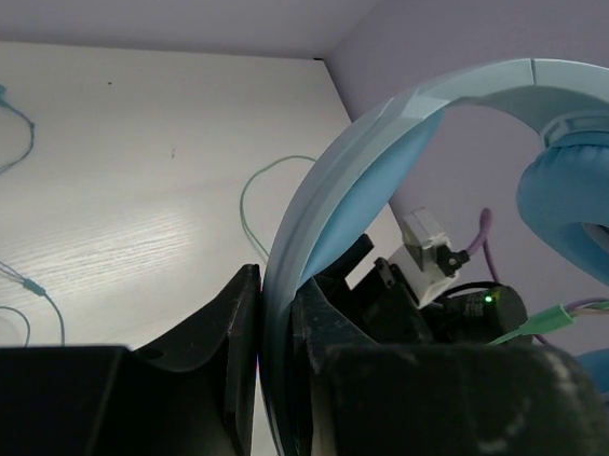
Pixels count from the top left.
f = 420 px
The spot at (272,83) sits 0.835 metres from the camera.
The spot at (240,153) sits 0.723 metres from the camera.
The spot at (484,371) sits 0.033 metres from the camera.
The spot at (10,39) sits 0.548 metres from the camera.
The spot at (574,240) sits 0.167 metres from the camera.
The spot at (156,330) sits 0.536 metres from the camera.
